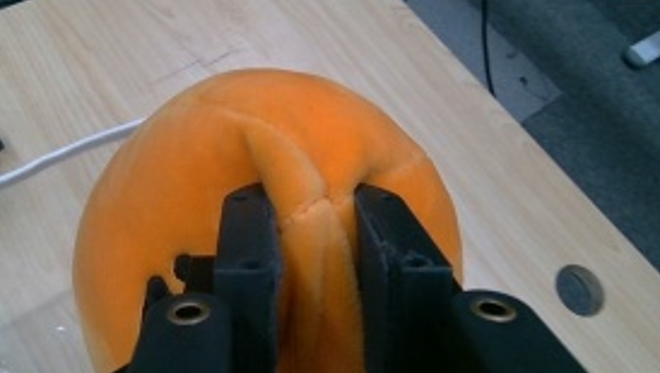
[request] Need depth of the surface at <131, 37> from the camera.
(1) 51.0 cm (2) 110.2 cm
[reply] 1
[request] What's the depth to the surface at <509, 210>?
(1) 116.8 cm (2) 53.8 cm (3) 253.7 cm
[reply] 2
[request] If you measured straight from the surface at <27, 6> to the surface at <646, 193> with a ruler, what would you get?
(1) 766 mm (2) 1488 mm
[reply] 2
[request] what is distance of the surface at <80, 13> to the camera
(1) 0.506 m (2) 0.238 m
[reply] 1
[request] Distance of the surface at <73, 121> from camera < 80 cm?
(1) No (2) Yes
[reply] 2
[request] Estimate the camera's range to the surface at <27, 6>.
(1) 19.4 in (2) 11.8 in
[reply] 1
